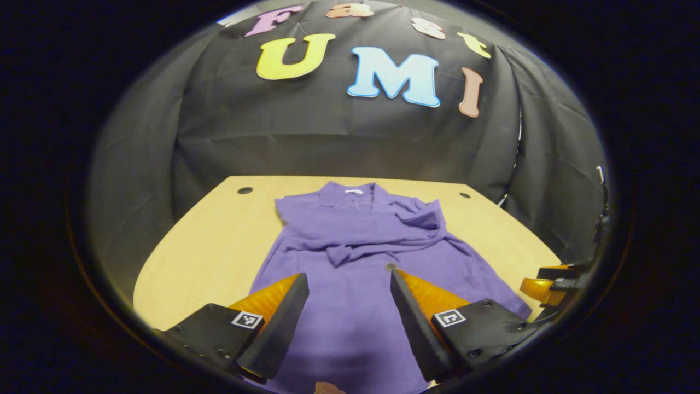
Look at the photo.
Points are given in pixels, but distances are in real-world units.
Report the point-to-point distance between pixel <369, 129> and pixel <222, 260>.
=> 71.2 centimeters
How far are pixel <403, 236> and pixel <284, 113> from each other?
=> 70.6 centimeters
Find the distance between pixel <222, 260> and the camera.
=> 27.6 centimeters
Between pixel <262, 260> and pixel <284, 113>, which is further from where the shot was taken?
=> pixel <284, 113>
Tell me how far into the scene pixel <403, 236> sits, measured from the camera.
=> 37.2 centimeters
